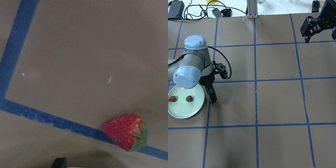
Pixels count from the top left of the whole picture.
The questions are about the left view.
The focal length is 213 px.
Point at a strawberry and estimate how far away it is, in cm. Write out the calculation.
Pixel: (125, 132)
Endpoints: (115, 118), (143, 146)
Size in the image = √((143 - 115)² + (146 - 118)²) = 40 px
Real size ≈ 3.3 cm
Depth = focal length · real size / size in the image = 213 · 3.3 / 40 = 17.6 cm
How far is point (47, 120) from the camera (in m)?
0.173
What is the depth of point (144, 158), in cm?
21.7
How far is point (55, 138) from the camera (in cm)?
18.1
